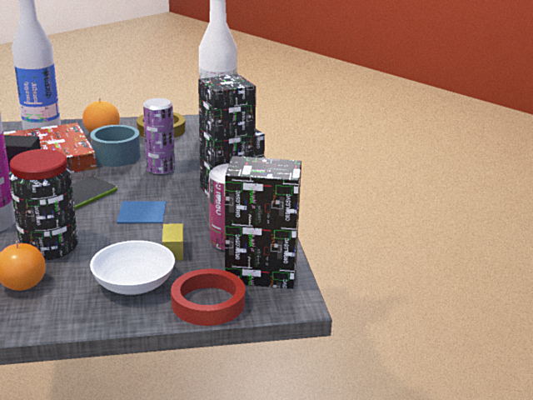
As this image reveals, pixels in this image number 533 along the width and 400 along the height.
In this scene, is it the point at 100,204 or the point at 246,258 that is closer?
the point at 246,258

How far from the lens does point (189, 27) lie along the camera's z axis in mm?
4728

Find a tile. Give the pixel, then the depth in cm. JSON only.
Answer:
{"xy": [141, 212], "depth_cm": 123.8}

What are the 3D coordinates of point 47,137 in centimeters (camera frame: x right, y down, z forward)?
(-42.3, -12.0, 143.2)

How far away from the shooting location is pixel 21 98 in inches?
57.86

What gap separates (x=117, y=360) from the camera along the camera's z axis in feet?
6.04

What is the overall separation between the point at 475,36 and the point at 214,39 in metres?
2.43

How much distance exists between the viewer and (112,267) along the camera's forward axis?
1.07m

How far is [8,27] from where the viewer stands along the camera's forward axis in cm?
430.0

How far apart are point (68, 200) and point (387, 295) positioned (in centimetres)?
124.6

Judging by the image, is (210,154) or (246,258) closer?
(246,258)

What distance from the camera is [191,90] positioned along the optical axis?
11.998 feet

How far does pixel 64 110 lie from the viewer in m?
3.37

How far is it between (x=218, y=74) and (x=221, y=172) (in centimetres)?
40.0

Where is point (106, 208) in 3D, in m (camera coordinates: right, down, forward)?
(-0.270, 0.015, 1.251)

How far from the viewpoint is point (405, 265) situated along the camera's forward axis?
7.434 ft

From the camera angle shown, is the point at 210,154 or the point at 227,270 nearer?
the point at 227,270

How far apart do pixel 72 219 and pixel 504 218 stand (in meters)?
1.82
